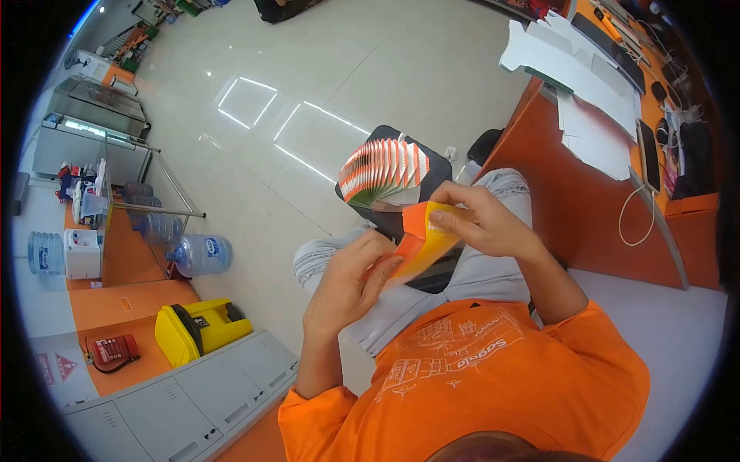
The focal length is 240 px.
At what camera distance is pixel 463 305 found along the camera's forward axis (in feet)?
1.567

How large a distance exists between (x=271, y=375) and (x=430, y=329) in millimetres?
927

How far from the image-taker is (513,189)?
0.491 m

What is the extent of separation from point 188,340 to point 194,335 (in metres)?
0.066

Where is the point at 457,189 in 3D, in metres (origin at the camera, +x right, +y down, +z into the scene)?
(0.093, -0.050, 0.253)

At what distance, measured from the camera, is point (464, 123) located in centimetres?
133.3

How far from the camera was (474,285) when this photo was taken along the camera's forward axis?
0.522 metres

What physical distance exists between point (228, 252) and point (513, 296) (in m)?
1.535

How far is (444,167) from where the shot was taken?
0.667 m

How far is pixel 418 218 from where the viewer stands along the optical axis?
0.274m

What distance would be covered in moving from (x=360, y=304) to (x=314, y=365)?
4.90 inches

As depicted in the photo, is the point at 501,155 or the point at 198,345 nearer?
the point at 501,155

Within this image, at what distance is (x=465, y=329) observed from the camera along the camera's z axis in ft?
1.239

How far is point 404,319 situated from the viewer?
1.740 ft

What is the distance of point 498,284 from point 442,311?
0.483 ft

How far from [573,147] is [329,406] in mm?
541

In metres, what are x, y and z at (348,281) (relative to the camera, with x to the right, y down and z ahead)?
(-0.029, 0.051, 0.247)

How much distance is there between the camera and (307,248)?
0.584 metres

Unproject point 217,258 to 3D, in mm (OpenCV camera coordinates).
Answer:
(-963, 152, 1210)
